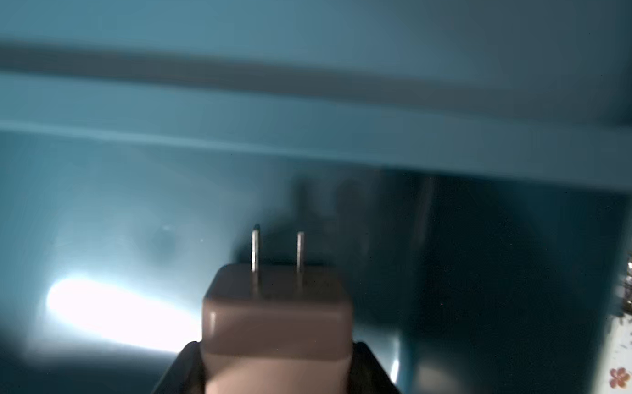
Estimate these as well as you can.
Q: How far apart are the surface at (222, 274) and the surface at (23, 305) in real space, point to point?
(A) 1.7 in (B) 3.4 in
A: B
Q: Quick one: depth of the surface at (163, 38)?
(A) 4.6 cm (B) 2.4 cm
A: A
